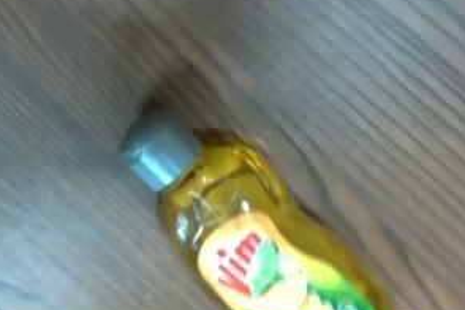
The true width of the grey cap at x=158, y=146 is 3 centimetres.
